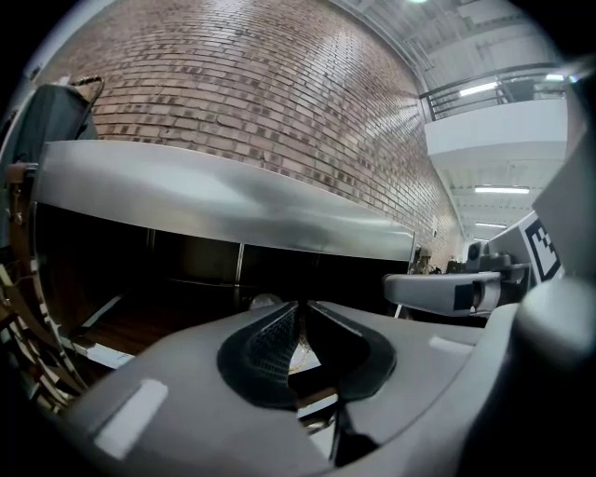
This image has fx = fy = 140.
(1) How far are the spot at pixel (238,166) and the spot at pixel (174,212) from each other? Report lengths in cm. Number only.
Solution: 7.6
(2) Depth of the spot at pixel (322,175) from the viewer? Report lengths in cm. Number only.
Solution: 75.8
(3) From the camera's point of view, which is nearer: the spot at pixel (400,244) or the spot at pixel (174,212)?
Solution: spot at pixel (174,212)
